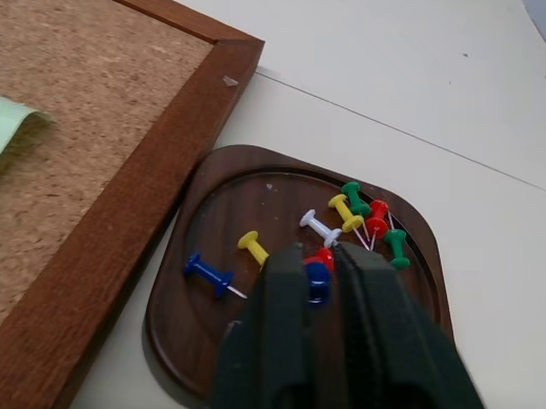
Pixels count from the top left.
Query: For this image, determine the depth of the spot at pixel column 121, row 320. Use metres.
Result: 0.107 metres
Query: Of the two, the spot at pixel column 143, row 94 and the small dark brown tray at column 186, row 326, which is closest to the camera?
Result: the small dark brown tray at column 186, row 326
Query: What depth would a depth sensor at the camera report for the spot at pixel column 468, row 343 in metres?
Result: 0.145 metres
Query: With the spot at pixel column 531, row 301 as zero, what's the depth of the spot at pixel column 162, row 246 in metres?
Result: -0.048 metres
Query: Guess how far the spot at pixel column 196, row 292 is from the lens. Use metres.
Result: 0.111 metres
